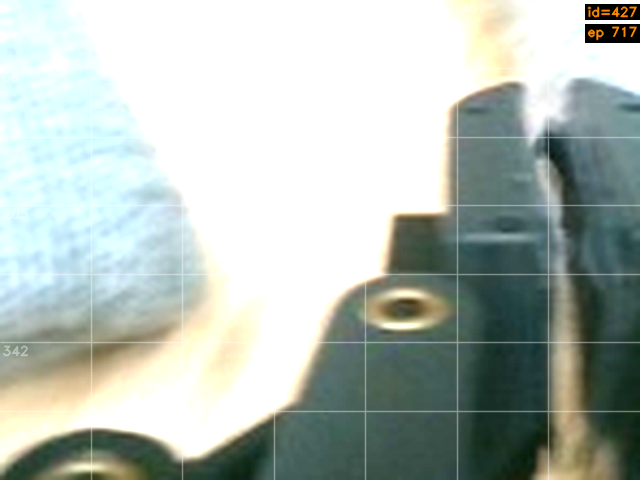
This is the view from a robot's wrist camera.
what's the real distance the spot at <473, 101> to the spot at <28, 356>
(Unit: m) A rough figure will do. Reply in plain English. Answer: The spot at <473, 101> and the spot at <28, 356> sit about 0.06 m from each other.
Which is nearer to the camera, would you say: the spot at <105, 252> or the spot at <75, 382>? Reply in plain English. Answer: In the comparison between the spot at <105, 252> and the spot at <75, 382>, the closer to the camera is the spot at <105, 252>.
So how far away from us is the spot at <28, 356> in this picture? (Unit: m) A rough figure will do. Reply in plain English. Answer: The spot at <28, 356> sits 0.12 m from the camera.
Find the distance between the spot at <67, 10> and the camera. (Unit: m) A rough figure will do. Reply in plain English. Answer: From the viewpoint of this photo, the spot at <67, 10> is 0.12 m away.
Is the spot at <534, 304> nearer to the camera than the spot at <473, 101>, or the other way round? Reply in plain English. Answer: Comparing the spot at <473, 101> with the spot at <534, 304>, the nearer to the camera is the spot at <534, 304>.
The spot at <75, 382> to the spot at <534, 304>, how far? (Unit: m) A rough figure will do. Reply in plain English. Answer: The straight-line distance between the spot at <75, 382> and the spot at <534, 304> is 0.07 m.
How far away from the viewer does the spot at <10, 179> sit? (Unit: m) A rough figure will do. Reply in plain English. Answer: Measured from the camera, the spot at <10, 179> is 0.11 m away.
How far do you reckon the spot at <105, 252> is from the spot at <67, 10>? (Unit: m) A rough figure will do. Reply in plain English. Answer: The spot at <67, 10> lies at a distance from the spot at <105, 252> of about 0.03 m.
